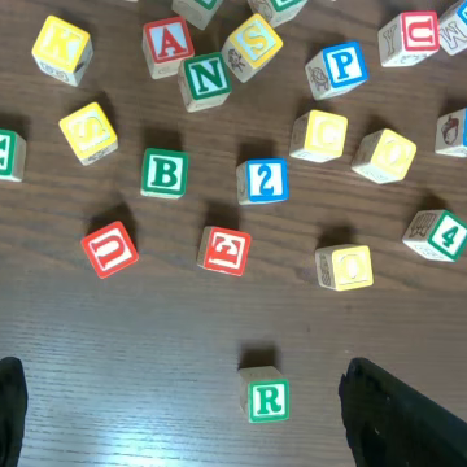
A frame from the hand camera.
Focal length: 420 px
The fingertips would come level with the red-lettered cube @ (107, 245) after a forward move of 182 millimetres.
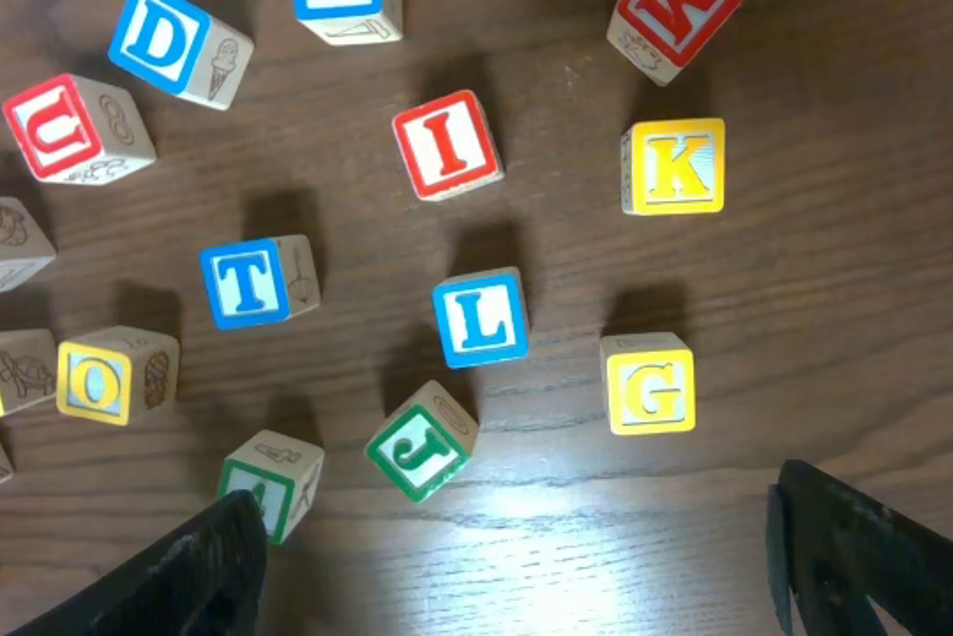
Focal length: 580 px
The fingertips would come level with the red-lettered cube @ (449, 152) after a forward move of 128 millimetres.
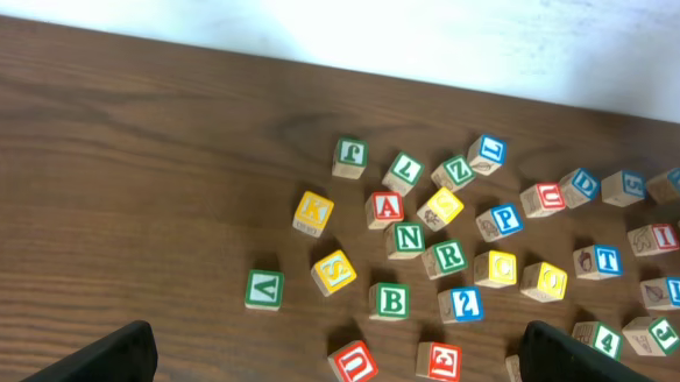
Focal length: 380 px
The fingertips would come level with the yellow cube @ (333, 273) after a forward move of 213 millimetres.
